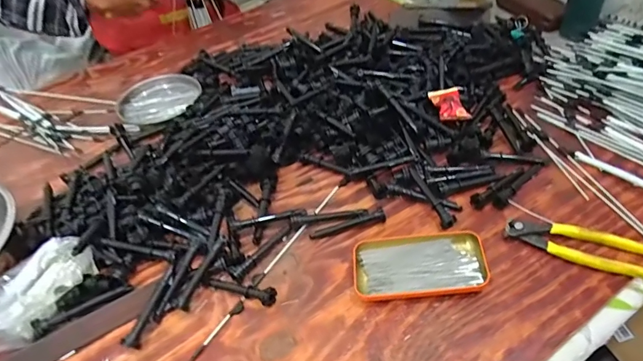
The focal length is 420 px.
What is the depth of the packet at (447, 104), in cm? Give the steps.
Opposite edges: (428, 92), (471, 118)
Real span ~ 7.3 cm
Span in pixels = sqrt((471 - 428)**2 + (118 - 92)**2) = 50 px
Distance = focal length * real span / span in pixels = 420 * 7.3 / 50 = 61.3 cm
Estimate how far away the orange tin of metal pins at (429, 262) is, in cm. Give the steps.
Opposite edges: (353, 272), (486, 260)
Real span ~ 14.8 cm
Span in pixels = sqrt((486 - 353)**2 + (272 - 260)**2) = 134 px
Distance = focal length * real span / span in pixels = 420 * 14.8 / 134 = 46.4 cm
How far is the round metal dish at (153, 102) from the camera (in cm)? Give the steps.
Opposite edges: (116, 111), (201, 87)
Real span ~ 14.8 cm
Span in pixels = sqrt((201 - 116)**2 + (111 - 87)**2) = 88 px
Distance = focal length * real span / span in pixels = 420 * 14.8 / 88 = 70.6 cm
